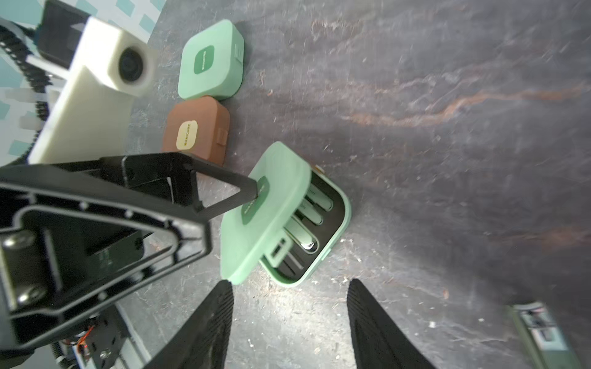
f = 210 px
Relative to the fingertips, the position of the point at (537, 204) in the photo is higher.
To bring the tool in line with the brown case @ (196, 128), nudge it left.
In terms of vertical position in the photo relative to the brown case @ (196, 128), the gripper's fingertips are further down.
